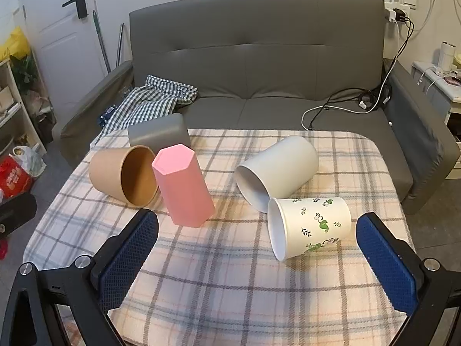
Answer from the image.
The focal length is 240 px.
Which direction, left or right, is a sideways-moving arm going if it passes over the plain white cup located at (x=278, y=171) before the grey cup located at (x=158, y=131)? Left.
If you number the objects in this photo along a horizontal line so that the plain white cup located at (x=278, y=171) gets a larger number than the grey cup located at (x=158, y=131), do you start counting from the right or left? Left.
